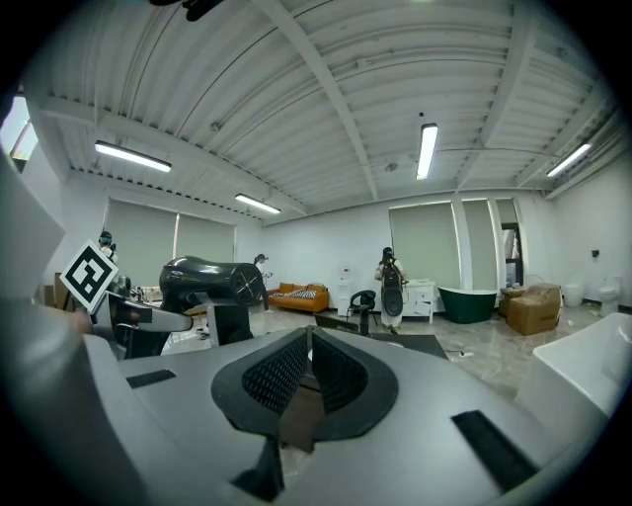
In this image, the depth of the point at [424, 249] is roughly 2.88 m.
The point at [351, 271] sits 3.44 m from the camera.
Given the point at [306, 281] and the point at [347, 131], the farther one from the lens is the point at [306, 281].
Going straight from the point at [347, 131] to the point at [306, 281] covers 3.37 m.
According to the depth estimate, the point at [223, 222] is 3.72 m from the camera.
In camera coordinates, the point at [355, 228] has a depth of 3.52 m.
